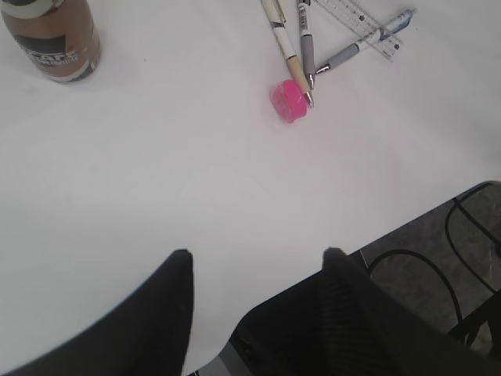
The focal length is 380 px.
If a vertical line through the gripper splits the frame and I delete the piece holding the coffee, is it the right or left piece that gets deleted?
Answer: left
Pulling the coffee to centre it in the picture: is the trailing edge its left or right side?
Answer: left
